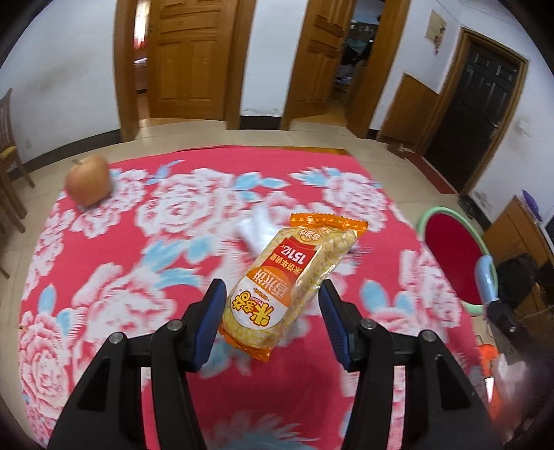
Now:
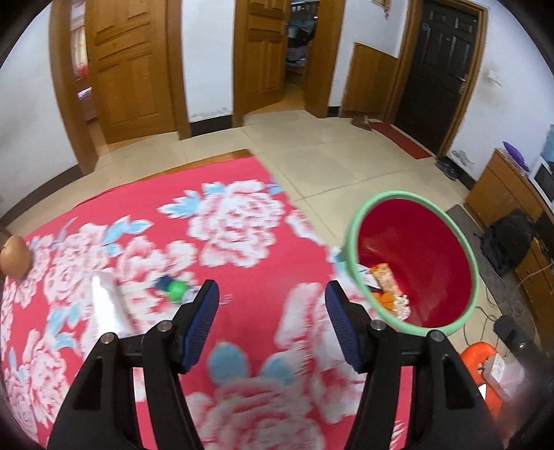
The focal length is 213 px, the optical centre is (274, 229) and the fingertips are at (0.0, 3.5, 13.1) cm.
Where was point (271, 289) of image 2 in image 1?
[391, 249]
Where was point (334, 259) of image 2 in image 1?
[420, 239]
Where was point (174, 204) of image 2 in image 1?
[303, 174]
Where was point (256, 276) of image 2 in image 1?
[380, 239]
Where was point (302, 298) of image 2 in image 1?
[408, 258]
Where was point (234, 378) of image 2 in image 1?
[381, 307]
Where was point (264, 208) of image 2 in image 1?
[373, 196]
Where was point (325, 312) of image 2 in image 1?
[421, 270]
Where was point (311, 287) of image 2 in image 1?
[412, 252]
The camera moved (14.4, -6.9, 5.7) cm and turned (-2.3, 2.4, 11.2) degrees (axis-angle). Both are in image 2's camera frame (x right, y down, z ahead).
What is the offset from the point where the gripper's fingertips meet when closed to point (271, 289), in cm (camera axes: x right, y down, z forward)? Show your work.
In image 1: (391, 249)
Lens distortion: too large to triangulate
Estimated depth ≈ 19.3 cm
Right of the camera ≈ -0.2 cm
Down from the camera ≈ 5.6 cm
From the fingertips = (right, down, depth) - fingertips = (-0.2, 5.6, 19.3) - (0.0, 3.5, 13.1) = (-0.2, 2.1, 6.2) cm
Between the fingers? no
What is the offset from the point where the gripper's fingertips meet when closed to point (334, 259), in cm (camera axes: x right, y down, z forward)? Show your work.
In image 1: (420, 239)
Lens distortion: too large to triangulate
Estimated depth ≈ 21.8 cm
Right of the camera ≈ 6.4 cm
Down from the camera ≈ 3.2 cm
From the fingertips = (right, down, depth) - fingertips = (6.4, 3.2, 21.8) - (0.0, 3.5, 13.1) = (6.4, -0.3, 8.7) cm
Between the fingers? no
